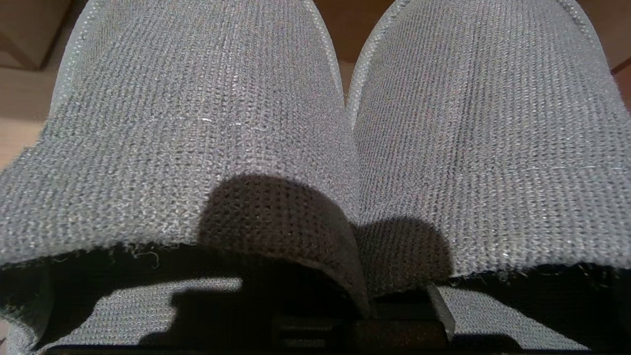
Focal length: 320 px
> Of the surface at (x=45, y=66) and the surface at (x=614, y=31), which has the smaller depth?
surface at (x=614, y=31)
> What depth does the camera see the surface at (x=19, y=22) at? (in centimeters) Number only.
65
> Estimate the camera's range to the surface at (x=44, y=19). (in centimeters) Number only.
71
> Roughly how far is the surface at (x=27, y=29) from the surface at (x=44, y=19) in the actual scene? (in centimeters) Number only.
6
> How far is the surface at (x=18, y=116) from me, looking through this camera? (in centimeters) Number only.
68
> How much distance separates the camera from the surface at (x=338, y=35)? (in centimeters) Number only.
81
> please estimate depth for the surface at (x=27, y=29)
(in centimeters) Number only.
67
> Not the pixel distance, the real one: how far is the surface at (x=18, y=116) from the surface at (x=45, y=66)? (in centimeters) Number only.
13
